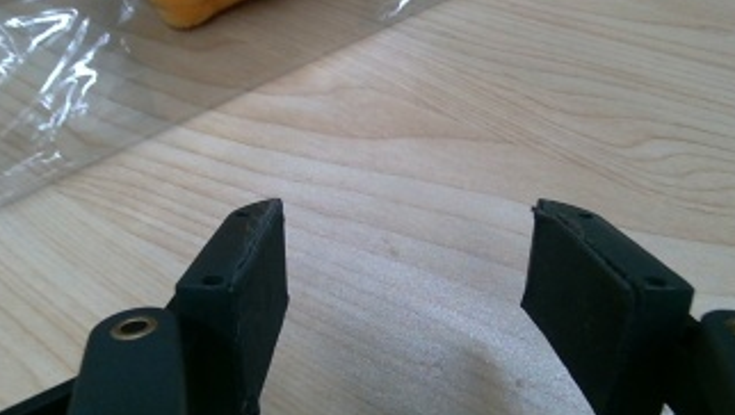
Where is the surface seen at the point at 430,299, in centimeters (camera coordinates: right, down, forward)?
(1.7, 2.5, 13.1)

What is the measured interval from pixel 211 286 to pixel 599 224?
67 millimetres

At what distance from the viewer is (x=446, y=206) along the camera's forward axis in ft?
0.49

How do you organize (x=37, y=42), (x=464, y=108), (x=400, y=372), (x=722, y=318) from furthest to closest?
(x=37, y=42) > (x=464, y=108) > (x=400, y=372) > (x=722, y=318)

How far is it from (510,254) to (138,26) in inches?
6.61

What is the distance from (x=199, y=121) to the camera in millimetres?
169

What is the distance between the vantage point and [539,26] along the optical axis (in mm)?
196

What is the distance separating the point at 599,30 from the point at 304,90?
0.12 metres

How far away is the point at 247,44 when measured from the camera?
19.1 centimetres

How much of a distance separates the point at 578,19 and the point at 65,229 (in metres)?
0.20

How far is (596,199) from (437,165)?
0.161ft

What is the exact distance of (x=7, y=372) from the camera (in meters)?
0.12

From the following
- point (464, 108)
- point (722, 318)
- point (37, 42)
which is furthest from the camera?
point (37, 42)

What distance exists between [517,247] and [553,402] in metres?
0.04

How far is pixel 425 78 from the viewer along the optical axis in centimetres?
18.0

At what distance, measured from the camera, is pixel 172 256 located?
14.0 cm

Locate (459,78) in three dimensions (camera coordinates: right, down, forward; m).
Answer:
(0.033, -0.046, 0.180)

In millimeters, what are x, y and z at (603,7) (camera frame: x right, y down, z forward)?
(96, -81, 203)

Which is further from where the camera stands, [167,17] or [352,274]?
[167,17]

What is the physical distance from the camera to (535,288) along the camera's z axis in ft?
0.32

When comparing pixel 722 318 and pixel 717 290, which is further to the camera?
pixel 717 290

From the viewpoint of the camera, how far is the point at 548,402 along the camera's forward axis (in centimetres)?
11.6

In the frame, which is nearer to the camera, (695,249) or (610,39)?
(695,249)
